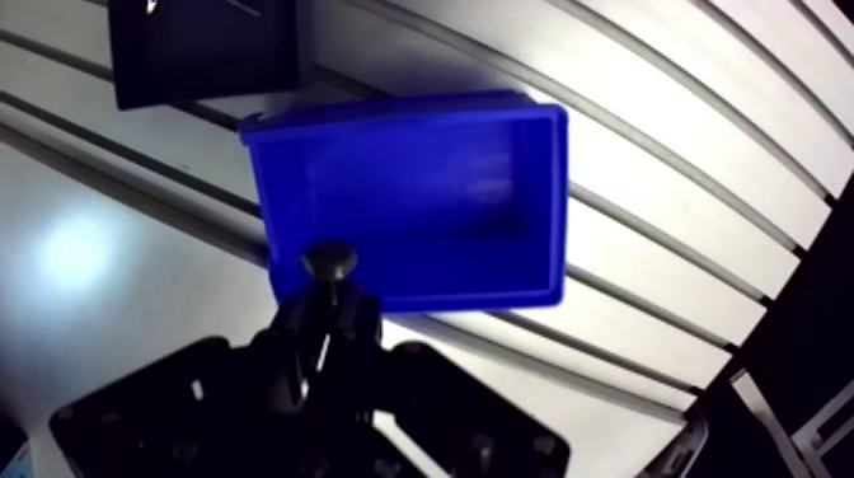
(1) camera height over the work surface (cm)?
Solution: The camera is at 29 cm.
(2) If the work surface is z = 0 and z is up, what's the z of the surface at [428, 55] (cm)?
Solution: It's 0 cm up.
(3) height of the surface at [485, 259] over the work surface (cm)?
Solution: Its height is 4 cm.
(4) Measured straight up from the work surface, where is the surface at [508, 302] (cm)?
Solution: Its height is 7 cm.
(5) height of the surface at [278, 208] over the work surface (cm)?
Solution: Its height is 3 cm.
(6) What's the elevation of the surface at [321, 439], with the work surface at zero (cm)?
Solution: It's 22 cm up.
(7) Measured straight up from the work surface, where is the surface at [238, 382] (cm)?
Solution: Its height is 20 cm.
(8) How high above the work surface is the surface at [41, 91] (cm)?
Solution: It's 0 cm up.
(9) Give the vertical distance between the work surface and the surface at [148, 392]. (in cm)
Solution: It's 21 cm up.
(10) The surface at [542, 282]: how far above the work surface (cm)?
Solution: Its height is 6 cm.
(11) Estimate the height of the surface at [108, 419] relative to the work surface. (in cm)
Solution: Its height is 22 cm.
